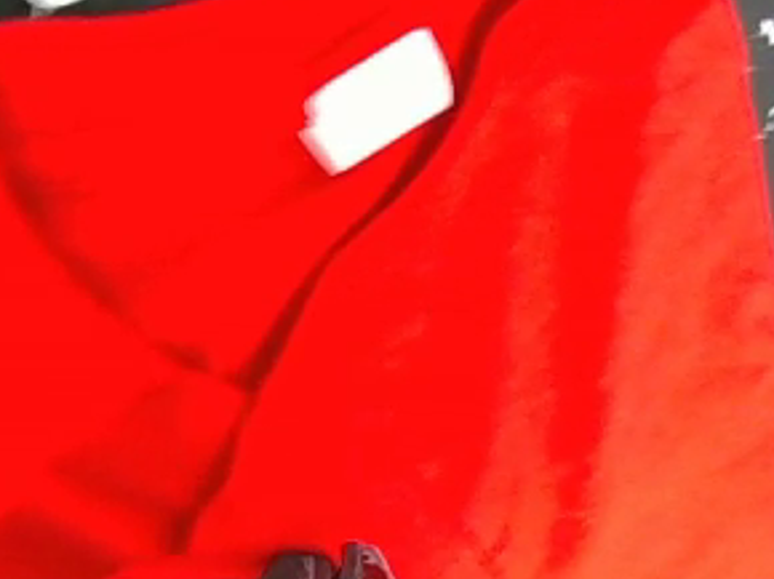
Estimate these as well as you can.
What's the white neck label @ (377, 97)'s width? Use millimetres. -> 15
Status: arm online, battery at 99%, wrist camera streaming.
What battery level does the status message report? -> The battery is at 99%.
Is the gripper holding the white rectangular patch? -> No, the patch is away from it.
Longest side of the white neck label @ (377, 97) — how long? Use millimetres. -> 32
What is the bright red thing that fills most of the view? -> It is a piece of soft red cloth, probably a garment.
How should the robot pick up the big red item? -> Pinch a fold and lift gently.
